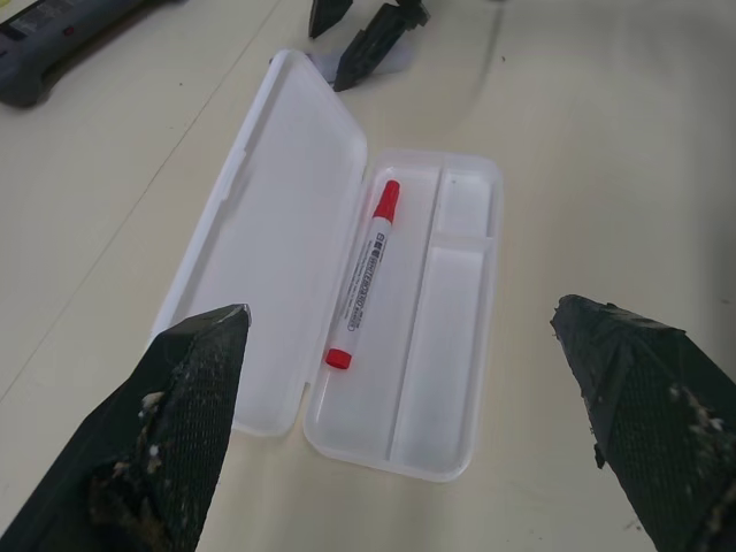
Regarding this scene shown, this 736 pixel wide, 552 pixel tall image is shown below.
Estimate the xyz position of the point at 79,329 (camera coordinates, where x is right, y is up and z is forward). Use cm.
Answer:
(-18.3, -3.3, 28.7)

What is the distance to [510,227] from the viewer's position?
280 mm

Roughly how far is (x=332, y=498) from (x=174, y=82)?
35.3 centimetres

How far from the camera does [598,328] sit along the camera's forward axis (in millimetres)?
85

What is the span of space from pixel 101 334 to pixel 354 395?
16.7 centimetres

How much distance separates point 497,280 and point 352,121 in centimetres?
13.6

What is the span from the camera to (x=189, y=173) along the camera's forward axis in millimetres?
334

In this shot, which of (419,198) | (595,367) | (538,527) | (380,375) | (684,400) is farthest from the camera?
(419,198)

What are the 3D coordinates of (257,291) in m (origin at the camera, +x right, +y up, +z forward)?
(-0.053, -0.006, 0.218)

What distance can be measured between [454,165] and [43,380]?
11.51 inches

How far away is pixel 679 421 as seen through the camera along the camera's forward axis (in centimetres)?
6.5

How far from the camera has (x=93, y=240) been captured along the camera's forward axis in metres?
0.32

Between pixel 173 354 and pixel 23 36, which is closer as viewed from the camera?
pixel 173 354

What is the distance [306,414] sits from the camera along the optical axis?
0.24 m

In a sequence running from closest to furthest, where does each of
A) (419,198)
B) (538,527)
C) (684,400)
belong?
(684,400) → (538,527) → (419,198)

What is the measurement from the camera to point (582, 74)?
333mm

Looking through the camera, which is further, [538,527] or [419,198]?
[419,198]

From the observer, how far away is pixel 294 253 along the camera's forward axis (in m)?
0.24

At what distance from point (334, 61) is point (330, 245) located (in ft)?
0.61

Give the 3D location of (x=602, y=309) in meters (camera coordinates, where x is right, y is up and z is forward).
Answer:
(0.046, -0.006, 0.087)

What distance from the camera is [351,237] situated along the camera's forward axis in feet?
0.93

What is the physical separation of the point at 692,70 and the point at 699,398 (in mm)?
365
